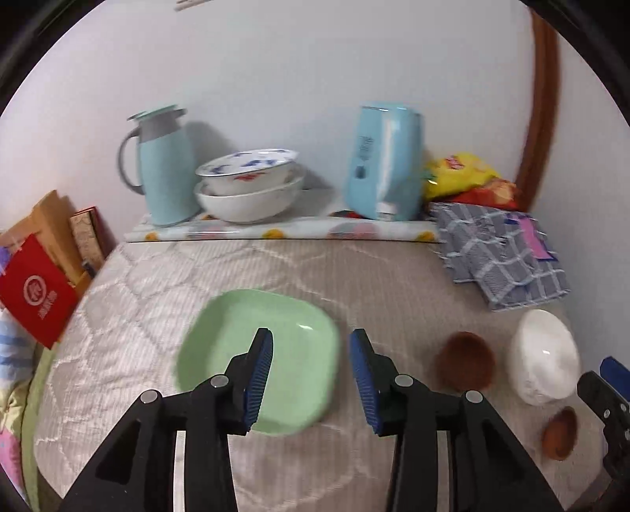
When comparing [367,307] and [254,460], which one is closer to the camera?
[254,460]

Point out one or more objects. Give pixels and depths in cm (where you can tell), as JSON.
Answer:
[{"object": "checked cloth", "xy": [500, 252], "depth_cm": 30.5}, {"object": "blue jug", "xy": [165, 166], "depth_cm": 35.7}, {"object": "green square plate", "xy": [291, 355], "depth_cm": 23.6}, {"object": "blue kettle", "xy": [384, 162], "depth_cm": 32.8}, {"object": "red box", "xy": [36, 292]}, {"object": "smaller brown dish", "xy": [559, 433]}]

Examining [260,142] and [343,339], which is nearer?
[343,339]

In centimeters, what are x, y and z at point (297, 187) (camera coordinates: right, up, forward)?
(-2.2, 14.3, 38.1)

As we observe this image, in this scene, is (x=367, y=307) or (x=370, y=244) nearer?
(x=367, y=307)

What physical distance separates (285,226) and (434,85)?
17.14 inches

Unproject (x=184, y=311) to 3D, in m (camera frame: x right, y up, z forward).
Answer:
(-0.171, -0.051, 0.292)

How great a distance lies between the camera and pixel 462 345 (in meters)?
0.224

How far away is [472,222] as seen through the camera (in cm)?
32.4

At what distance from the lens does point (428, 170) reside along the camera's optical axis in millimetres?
423

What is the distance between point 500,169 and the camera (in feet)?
1.454

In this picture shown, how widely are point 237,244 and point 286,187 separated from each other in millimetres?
123

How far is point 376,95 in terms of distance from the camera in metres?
0.374

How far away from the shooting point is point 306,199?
0.484 m

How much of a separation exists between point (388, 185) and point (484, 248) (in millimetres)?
168

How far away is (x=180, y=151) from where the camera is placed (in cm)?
36.7

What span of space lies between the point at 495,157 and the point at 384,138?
1.265 ft

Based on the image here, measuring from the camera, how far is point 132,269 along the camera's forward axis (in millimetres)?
350
